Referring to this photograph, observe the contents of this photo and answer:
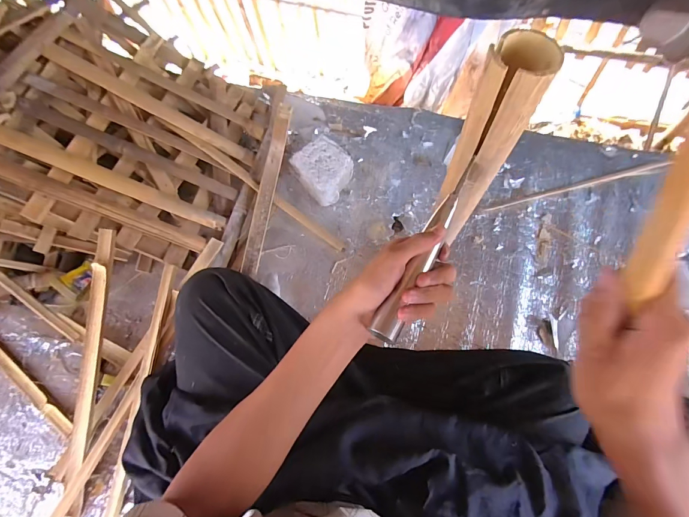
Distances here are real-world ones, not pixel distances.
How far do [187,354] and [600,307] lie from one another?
519 mm

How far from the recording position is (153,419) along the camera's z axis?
52.1cm

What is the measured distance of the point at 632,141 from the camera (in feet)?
4.572

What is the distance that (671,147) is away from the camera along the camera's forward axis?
128.7 centimetres

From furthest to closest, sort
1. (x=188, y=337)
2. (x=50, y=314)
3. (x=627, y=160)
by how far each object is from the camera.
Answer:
(x=627, y=160), (x=50, y=314), (x=188, y=337)

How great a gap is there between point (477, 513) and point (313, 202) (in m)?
0.665

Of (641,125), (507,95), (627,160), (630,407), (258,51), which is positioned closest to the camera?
(630,407)

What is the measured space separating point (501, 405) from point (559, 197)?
1.735 ft

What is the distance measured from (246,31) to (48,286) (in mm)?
1460

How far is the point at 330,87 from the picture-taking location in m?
1.649

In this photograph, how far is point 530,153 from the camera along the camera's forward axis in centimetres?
85.4

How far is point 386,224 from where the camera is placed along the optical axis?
0.823 metres

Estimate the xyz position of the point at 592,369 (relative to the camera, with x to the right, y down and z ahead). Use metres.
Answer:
(0.184, 0.082, 0.258)

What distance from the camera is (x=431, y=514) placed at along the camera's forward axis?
0.458 metres

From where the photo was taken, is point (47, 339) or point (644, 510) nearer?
point (644, 510)

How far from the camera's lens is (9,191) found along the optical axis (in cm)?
64.8

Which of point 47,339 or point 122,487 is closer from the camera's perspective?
point 122,487

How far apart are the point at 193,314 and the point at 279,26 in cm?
157.1

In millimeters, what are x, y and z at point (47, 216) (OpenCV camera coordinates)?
(-571, -81, 670)

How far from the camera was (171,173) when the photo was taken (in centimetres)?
76.2

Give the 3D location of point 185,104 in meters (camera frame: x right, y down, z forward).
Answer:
(-0.384, -0.371, 0.842)

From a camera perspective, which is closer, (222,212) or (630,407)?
(630,407)

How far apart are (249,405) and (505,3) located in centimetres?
122.9
